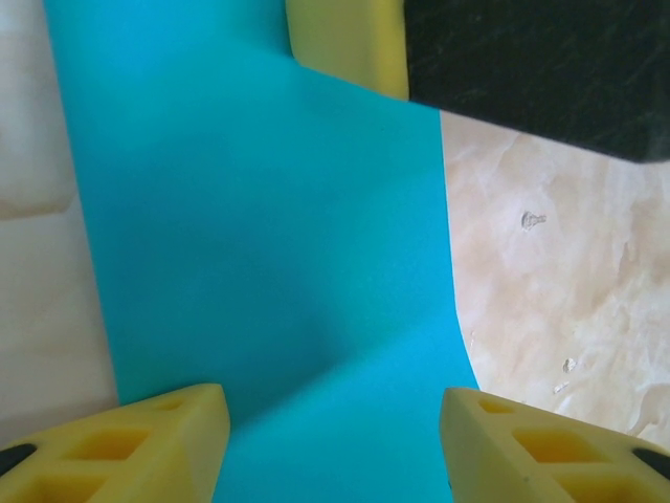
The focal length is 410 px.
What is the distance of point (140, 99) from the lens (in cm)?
7.6

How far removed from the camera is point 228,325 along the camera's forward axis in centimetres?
9.2

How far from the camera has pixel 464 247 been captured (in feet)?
0.420

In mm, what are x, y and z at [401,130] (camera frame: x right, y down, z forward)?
(19, -33, 108)

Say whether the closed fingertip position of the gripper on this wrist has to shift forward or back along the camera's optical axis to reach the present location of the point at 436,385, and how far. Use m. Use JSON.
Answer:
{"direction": "forward", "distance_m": 0.037}

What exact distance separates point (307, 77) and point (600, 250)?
0.485 ft

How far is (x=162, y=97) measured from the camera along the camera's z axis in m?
0.078

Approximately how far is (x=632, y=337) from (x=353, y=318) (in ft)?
0.558

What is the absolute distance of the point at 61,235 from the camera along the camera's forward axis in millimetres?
73

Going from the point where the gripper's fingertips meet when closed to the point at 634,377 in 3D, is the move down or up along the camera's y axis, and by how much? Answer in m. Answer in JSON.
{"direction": "down", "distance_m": 0.028}

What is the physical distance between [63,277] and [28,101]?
0.100 feet

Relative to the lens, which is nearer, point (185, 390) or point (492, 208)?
point (185, 390)

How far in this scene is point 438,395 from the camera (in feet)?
0.433

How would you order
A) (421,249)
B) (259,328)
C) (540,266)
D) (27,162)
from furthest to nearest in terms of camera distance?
(540,266) > (421,249) > (259,328) > (27,162)

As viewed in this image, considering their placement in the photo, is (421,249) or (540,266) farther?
(540,266)

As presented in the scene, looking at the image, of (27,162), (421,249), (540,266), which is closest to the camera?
(27,162)

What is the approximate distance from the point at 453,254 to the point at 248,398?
7.3 centimetres

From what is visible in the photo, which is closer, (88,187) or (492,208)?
(88,187)

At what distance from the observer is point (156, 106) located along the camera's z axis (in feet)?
0.254

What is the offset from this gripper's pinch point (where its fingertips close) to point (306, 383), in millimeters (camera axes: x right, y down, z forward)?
(-6, -2, 11)

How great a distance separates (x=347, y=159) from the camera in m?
0.100

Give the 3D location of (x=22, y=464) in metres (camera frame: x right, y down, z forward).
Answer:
(-0.044, 0.030, 0.059)

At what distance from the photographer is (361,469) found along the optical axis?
0.120 metres

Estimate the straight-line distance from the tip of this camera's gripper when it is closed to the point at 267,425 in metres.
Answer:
0.019

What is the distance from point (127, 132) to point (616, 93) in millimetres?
75

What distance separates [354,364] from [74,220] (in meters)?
0.075

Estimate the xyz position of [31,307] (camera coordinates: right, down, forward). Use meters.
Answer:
(-0.053, 0.009, 0.072)
